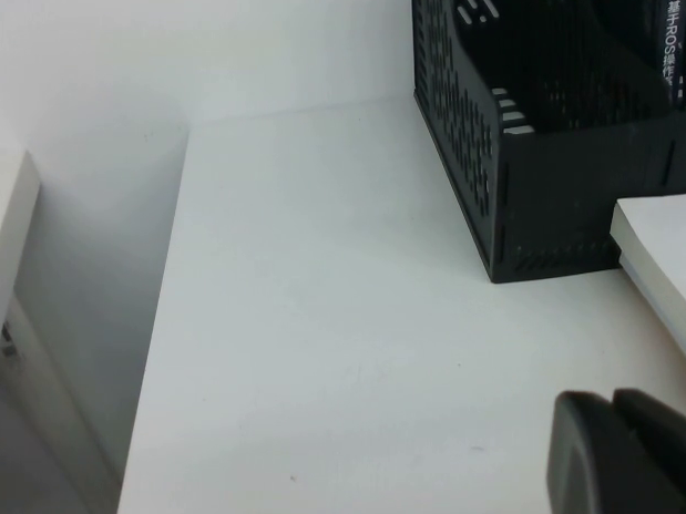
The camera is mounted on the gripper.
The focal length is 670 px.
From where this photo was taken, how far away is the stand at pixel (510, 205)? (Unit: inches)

14.6 in.

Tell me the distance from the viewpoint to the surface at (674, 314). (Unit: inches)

Close to 12.9 in.

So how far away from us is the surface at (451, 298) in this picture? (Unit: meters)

It's roughly 0.399 m from the lens.

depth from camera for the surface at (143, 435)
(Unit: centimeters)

That's 33.9 cm.

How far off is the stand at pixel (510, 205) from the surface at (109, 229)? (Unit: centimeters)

About 44.7 cm apart.

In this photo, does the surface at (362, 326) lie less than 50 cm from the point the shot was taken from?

yes

